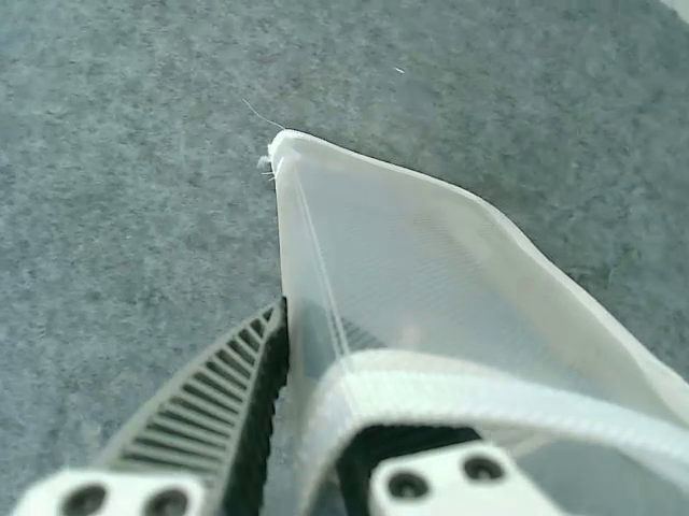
Give the depth of the spot at pixel (33,168) relative to the camera. Use millimetres.
257 mm
What depth would a depth sensor at the camera report for the spot at pixel (391,22), in millimetres?
299 mm
Going by depth from the camera, is the spot at pixel (391,241) the nearer one relative to the spot at pixel (592,159)? Return a boolean.
true
How far from the spot at pixel (178,152) is the spot at pixel (391,241), in millimetres?
128 mm
is the camera less than 100 mm away from the spot at pixel (177,241)
Return a boolean.
false
